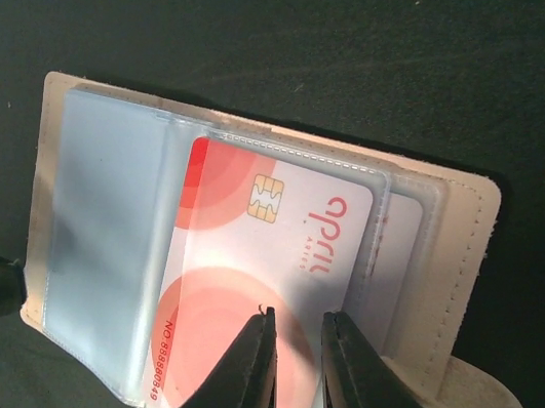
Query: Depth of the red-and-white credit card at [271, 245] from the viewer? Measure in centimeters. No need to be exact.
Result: It's roughly 10 centimeters from the lens.
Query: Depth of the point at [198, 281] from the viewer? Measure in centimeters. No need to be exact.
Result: It's roughly 12 centimeters from the lens.
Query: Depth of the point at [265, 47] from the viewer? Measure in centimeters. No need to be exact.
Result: It's roughly 11 centimeters from the lens.
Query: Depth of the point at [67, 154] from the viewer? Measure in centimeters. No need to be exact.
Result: It's roughly 15 centimeters from the lens.
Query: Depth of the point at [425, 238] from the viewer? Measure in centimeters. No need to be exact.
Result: It's roughly 9 centimeters from the lens.
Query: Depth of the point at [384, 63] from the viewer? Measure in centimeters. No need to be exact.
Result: It's roughly 10 centimeters from the lens.
